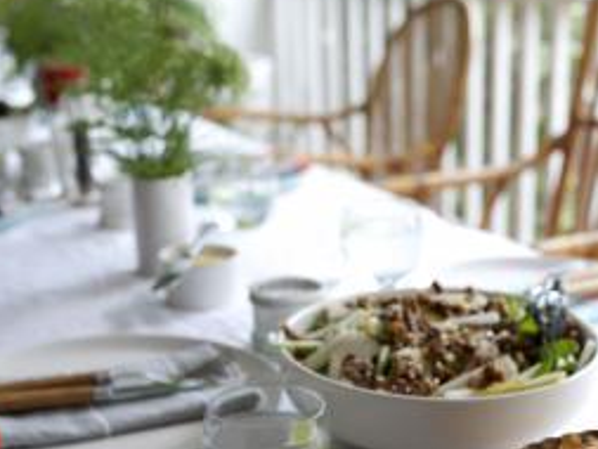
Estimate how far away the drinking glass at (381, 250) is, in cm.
153.0
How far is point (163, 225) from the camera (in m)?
1.615
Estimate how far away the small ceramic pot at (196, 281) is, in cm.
148.1
